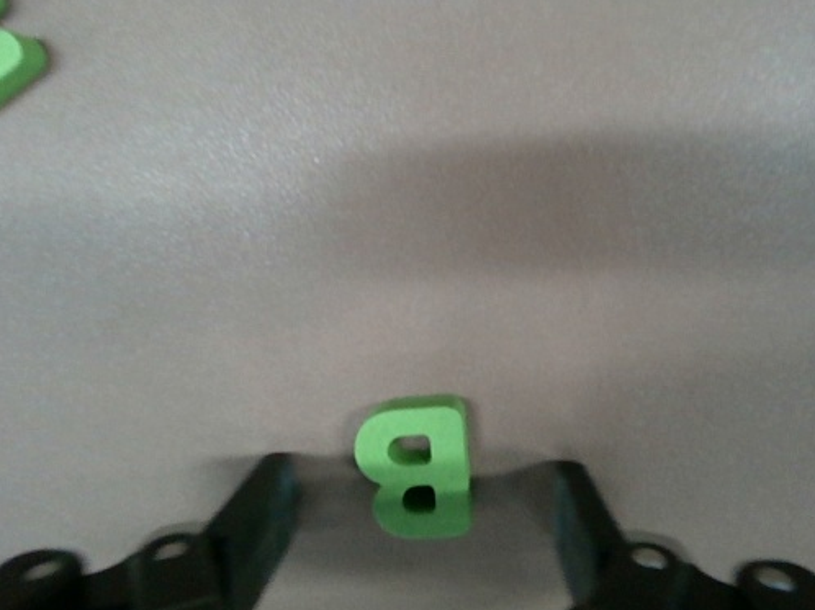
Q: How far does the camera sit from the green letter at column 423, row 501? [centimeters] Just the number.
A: 14.7
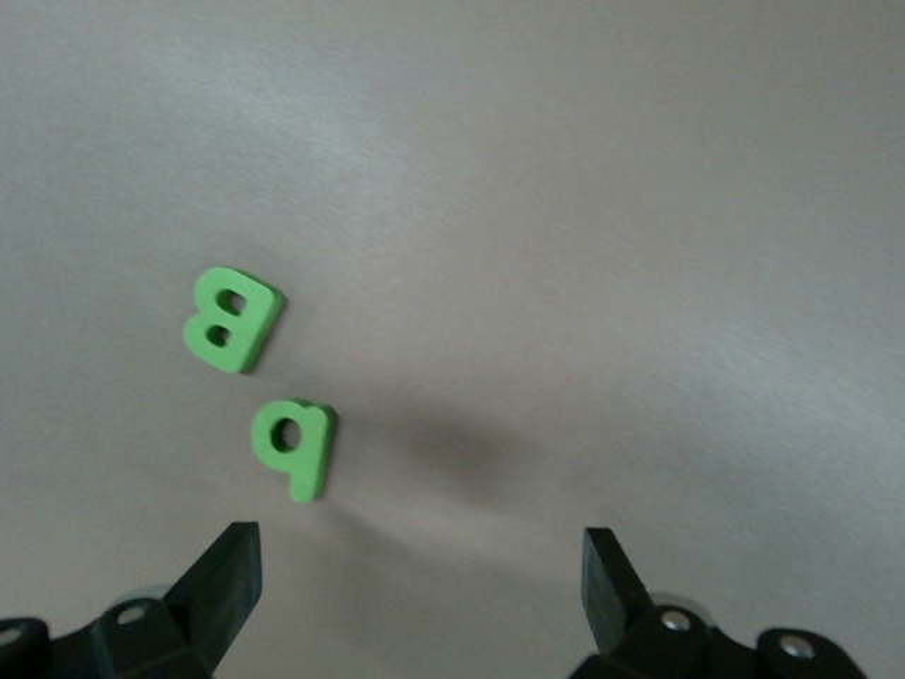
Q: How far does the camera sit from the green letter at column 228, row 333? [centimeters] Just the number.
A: 18.1
